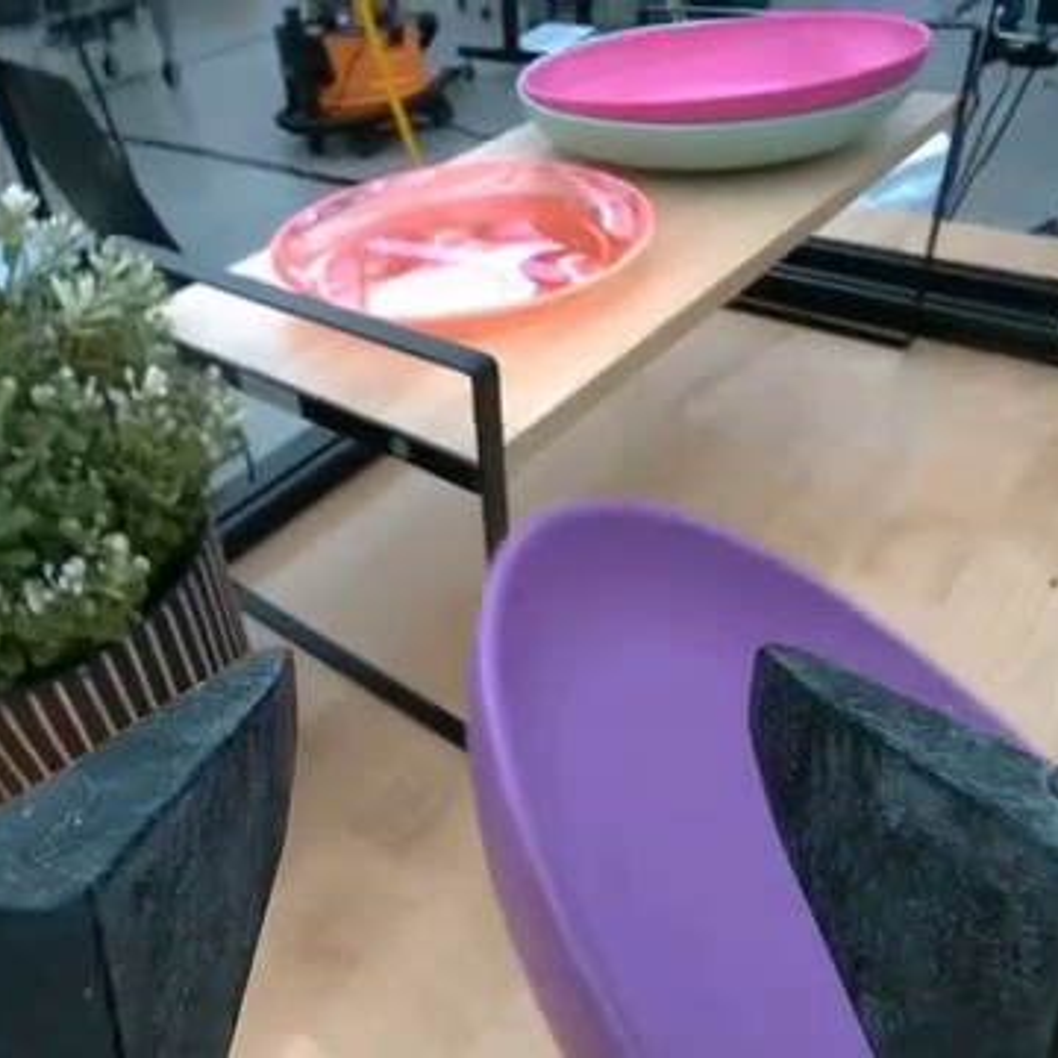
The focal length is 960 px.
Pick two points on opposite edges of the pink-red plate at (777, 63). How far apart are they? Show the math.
True span ≈ 18.3 cm
Edge pixels: (521, 84), (925, 57)
Span in pixels = sqrt((925 - 521)^2 + (84 - 57)^2) = 405 px
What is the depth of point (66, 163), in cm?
271.6
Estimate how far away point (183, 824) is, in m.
0.07
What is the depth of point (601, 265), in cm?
36.9
